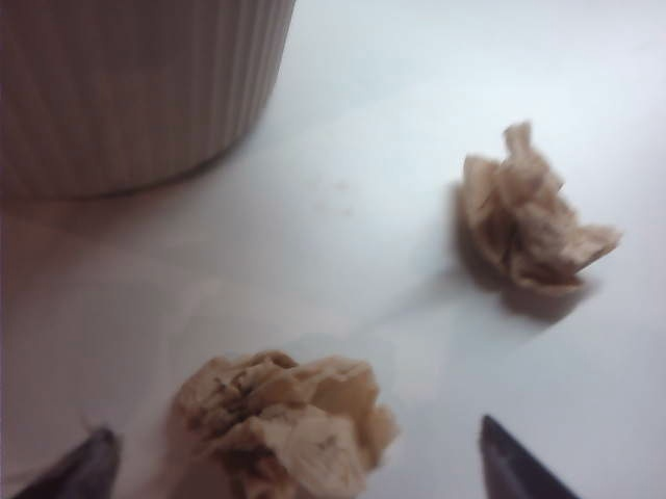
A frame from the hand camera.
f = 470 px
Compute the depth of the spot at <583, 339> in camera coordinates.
around 209mm

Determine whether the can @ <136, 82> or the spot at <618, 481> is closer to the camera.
the can @ <136, 82>

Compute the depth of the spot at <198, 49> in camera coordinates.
around 142mm

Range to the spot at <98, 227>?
around 180mm

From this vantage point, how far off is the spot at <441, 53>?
around 285mm

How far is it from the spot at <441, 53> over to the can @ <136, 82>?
around 201mm

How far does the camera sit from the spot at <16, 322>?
around 157mm

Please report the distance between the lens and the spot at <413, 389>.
around 179mm

